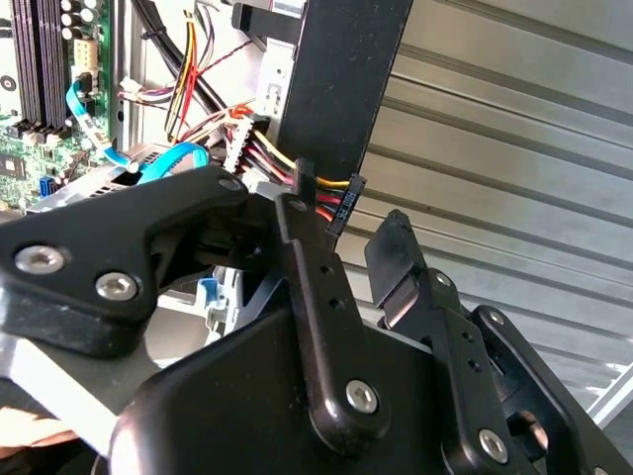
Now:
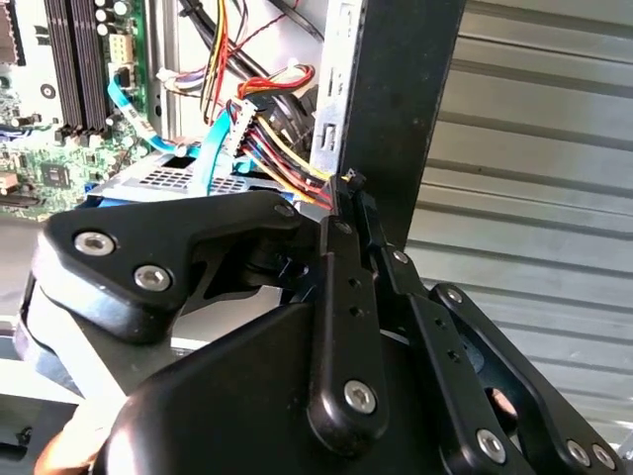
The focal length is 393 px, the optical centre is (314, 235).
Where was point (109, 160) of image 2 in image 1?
[67, 158]
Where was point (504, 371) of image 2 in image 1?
on the gripper
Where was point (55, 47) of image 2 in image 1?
[18, 42]
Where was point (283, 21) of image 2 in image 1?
[249, 47]
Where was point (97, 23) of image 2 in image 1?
[62, 26]
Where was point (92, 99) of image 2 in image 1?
[53, 98]
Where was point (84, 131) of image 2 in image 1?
[42, 128]
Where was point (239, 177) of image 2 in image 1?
hidden
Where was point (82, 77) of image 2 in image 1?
[44, 75]
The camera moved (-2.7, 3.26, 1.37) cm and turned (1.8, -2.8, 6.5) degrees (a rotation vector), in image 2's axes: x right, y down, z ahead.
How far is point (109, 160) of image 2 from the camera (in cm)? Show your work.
Match in image 1: (67, 158)
Lens distortion: small
Without the rotation = (67, 158) rotated by (-1.8, 2.8, -6.5) degrees = (88, 199)
Shift in y = 199 - 160 = 39 px
Pixels from centre = 199 - 235 = -36 px
Depth = (focal length * move down - pixels from centre * move ahead) / shift = (393 * 3.26 - (-36) * 1.37) / 39 = (1281.18 - (-49.32)) / 39 = 1330.5 / 39 = 34.1 cm
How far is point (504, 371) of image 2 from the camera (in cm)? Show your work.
Match in image 1: it moves with the camera, so can't triangulate
Depth by eye: about 10.1 cm
